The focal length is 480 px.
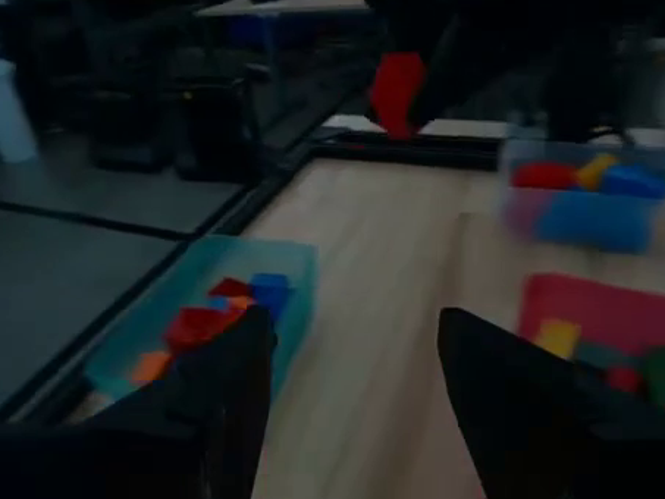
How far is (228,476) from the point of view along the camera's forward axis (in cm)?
6.8

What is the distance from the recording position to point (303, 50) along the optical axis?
13.991ft

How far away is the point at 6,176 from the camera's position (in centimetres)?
303.2

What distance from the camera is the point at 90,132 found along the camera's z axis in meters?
2.92

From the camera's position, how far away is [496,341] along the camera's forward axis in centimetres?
8.7

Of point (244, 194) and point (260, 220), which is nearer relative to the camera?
point (260, 220)

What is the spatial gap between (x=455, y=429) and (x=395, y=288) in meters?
0.17

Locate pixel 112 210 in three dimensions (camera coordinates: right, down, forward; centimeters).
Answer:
(-118.4, -20.9, 251.2)

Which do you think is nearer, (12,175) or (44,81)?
(12,175)

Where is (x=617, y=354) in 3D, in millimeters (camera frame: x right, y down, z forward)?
(216, 80, 364)

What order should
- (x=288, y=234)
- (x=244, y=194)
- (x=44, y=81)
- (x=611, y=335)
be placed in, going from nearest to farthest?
1. (x=611, y=335)
2. (x=288, y=234)
3. (x=244, y=194)
4. (x=44, y=81)

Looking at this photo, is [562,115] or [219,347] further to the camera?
[562,115]

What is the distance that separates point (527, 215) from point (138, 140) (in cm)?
282.0

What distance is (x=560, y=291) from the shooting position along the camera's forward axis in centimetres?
37.3

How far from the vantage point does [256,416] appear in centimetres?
8.5

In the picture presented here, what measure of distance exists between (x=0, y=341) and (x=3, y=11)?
8.612ft

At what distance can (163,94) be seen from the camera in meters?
2.57

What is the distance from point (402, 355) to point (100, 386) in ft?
0.78

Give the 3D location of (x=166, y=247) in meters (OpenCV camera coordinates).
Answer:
(-0.766, -0.010, 2.170)

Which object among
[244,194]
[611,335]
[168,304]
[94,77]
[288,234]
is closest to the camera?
[611,335]

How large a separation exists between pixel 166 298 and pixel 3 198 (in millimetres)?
2989

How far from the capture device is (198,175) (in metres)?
2.73

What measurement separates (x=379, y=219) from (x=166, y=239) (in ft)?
6.02
